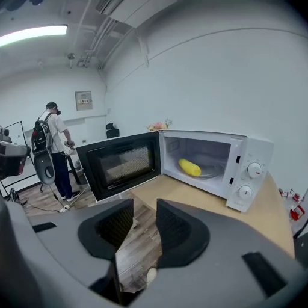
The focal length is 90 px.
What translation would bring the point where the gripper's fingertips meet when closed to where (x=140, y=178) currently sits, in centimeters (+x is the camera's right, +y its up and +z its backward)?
(-4.4, -6.3, -31.8)

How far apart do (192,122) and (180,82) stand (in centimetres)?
54.9

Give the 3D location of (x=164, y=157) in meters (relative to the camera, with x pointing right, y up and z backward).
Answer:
(0.051, -0.017, -0.467)

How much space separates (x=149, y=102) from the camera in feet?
4.51

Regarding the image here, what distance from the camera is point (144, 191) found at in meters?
0.40

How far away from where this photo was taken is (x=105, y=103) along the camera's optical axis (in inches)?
93.15

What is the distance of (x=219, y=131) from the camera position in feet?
0.84

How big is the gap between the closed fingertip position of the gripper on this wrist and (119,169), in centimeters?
28.5

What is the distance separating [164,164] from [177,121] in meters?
0.90

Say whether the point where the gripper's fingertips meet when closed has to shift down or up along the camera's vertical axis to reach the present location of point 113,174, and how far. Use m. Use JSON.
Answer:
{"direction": "down", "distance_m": 0.030}

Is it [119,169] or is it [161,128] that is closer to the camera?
[119,169]

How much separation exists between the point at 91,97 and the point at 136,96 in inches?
63.27

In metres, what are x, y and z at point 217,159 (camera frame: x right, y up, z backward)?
(0.393, -0.034, -0.508)

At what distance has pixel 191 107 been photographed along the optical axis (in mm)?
1004

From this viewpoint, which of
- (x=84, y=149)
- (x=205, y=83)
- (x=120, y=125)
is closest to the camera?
(x=84, y=149)

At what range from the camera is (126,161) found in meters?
0.37

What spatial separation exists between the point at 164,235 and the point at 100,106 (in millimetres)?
3119

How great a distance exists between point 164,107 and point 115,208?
4.530ft

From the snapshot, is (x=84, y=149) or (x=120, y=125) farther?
(x=120, y=125)

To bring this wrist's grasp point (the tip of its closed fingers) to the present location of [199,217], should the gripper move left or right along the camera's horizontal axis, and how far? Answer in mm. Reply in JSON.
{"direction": "right", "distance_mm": 56}

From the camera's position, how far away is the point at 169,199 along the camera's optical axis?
0.35 m

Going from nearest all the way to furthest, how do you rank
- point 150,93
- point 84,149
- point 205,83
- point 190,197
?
point 84,149 → point 190,197 → point 205,83 → point 150,93

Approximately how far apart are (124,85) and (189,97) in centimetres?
149.3

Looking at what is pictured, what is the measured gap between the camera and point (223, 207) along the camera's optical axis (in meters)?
0.27

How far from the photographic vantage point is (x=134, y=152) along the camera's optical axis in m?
0.38

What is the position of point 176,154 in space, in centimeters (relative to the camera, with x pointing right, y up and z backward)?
(14.1, -0.2, -57.9)

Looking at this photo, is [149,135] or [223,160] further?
[223,160]
